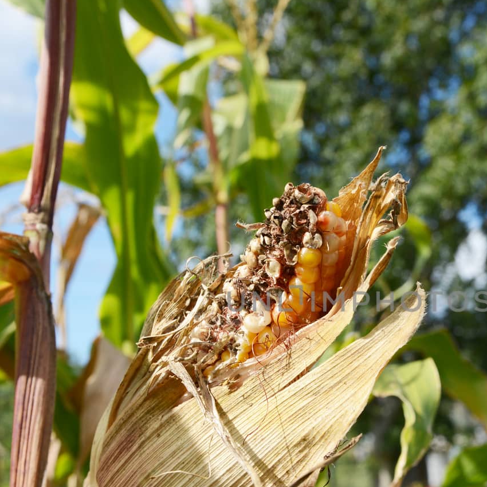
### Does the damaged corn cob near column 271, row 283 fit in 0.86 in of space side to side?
No

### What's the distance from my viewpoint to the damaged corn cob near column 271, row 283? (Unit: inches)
14.3

